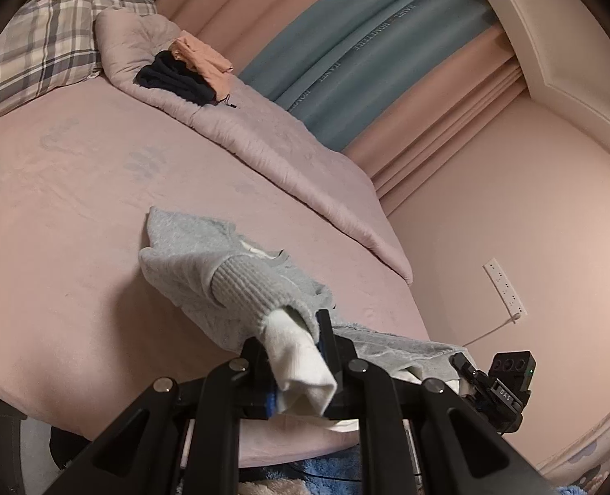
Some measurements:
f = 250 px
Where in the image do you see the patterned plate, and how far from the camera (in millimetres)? no patterned plate in this image
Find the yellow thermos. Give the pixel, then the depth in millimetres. yellow thermos not visible
